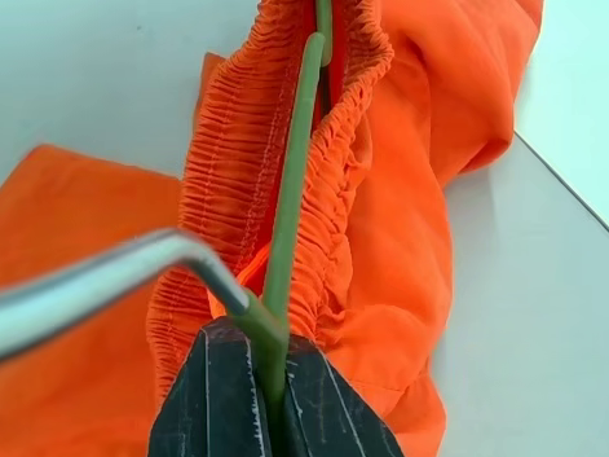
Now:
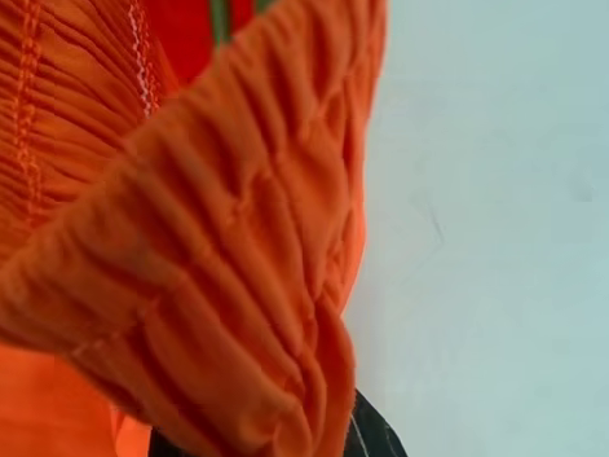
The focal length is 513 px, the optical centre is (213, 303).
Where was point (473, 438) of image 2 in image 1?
out of view
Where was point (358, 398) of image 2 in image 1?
on the gripper
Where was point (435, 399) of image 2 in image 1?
out of view
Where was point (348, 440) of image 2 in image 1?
on the gripper
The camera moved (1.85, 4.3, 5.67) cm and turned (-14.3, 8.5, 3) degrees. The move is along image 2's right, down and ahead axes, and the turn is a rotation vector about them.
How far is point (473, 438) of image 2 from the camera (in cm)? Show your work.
Same point in image 1: out of view, so can't triangulate
Depth by eye ≈ 17.7 cm
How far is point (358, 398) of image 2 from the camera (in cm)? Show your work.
Same point in image 1: it moves with the camera, so can't triangulate
Depth by eye ≈ 7.1 cm
